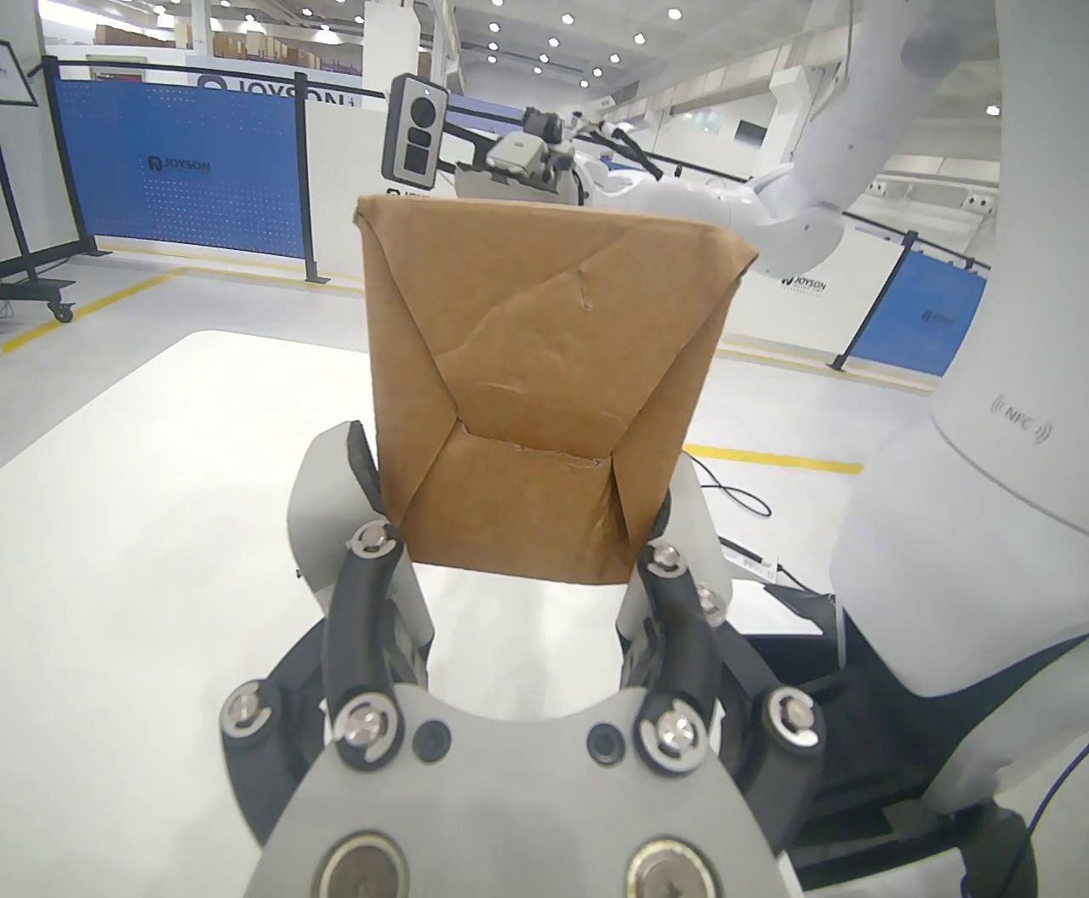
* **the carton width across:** 2.9 in
